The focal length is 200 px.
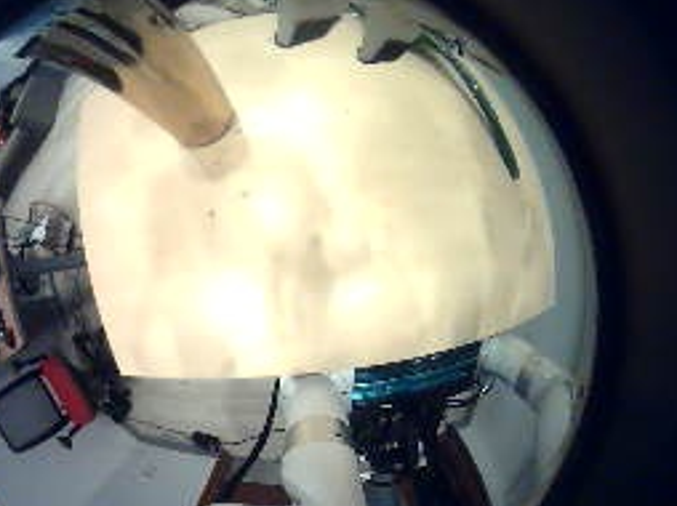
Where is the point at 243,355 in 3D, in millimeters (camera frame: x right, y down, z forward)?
(-138, 162, 263)

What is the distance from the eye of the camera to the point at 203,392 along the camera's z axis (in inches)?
33.09

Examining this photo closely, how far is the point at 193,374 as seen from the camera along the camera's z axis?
0.238 metres

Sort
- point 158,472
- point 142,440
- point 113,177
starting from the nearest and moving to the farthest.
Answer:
point 113,177, point 158,472, point 142,440

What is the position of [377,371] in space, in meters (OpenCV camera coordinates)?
(0.093, 0.216, 0.369)

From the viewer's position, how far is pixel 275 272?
279 millimetres

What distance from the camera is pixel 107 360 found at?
618 mm

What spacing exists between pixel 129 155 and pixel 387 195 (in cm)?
44.7

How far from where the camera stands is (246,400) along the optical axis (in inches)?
35.99

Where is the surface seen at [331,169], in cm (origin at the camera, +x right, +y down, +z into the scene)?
(-0.2, -12.1, 30.3)

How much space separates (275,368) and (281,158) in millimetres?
326

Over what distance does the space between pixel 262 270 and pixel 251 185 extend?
12.7 cm

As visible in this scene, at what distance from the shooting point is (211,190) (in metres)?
0.261

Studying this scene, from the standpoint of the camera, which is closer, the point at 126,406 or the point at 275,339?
the point at 275,339

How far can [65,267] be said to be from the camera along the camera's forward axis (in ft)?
1.210

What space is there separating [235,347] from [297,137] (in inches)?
13.49

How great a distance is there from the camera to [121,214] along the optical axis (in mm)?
216

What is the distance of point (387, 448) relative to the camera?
15.30 inches

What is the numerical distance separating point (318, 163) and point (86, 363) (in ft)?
7.044

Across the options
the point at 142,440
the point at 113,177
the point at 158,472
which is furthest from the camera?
the point at 142,440

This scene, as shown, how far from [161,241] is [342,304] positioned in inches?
12.04

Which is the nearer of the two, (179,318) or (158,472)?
(179,318)

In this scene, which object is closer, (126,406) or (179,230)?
(179,230)
